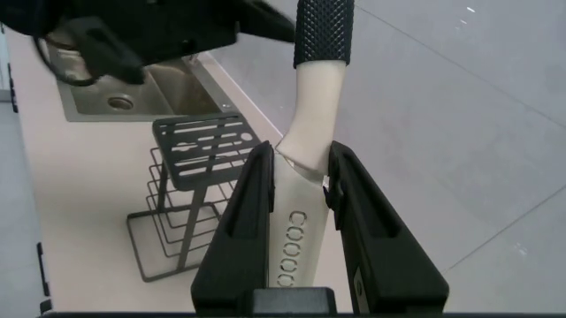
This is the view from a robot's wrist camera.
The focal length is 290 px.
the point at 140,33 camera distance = 0.173 m
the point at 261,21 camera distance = 0.206 m
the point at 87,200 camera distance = 0.437 m
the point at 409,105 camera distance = 0.616 m
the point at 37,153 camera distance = 0.464 m
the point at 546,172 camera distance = 0.466 m
